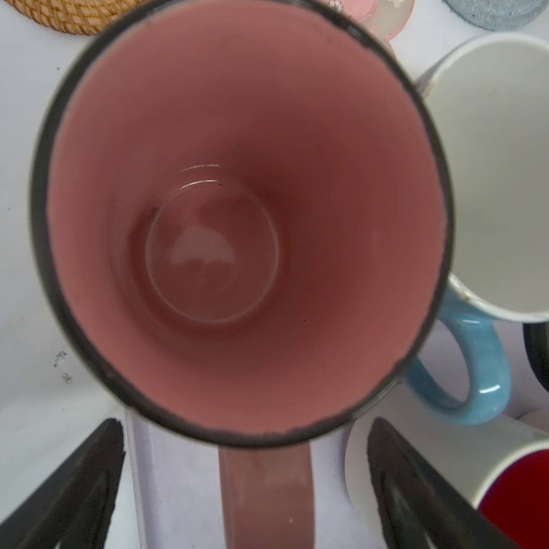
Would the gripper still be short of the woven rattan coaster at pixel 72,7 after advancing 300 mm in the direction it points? no
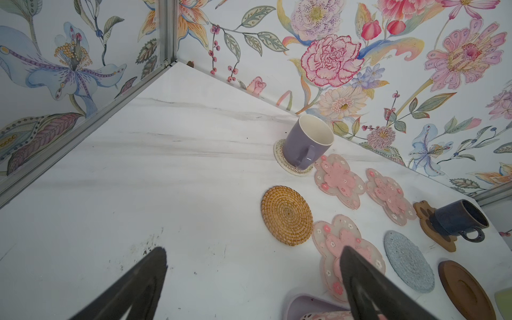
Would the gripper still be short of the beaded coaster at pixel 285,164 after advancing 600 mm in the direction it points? no
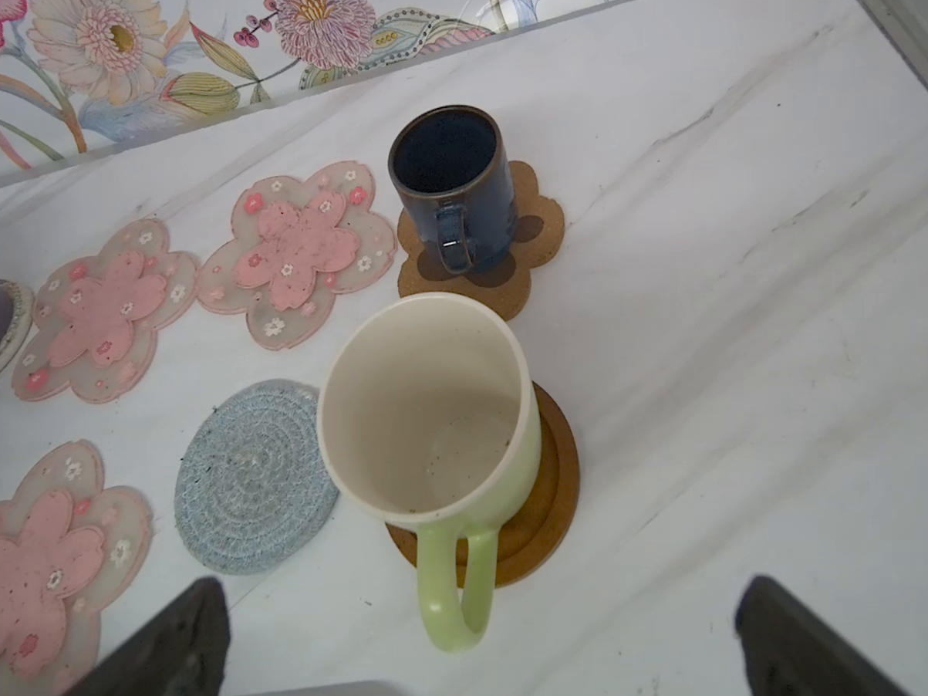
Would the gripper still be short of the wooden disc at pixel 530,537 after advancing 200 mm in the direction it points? no
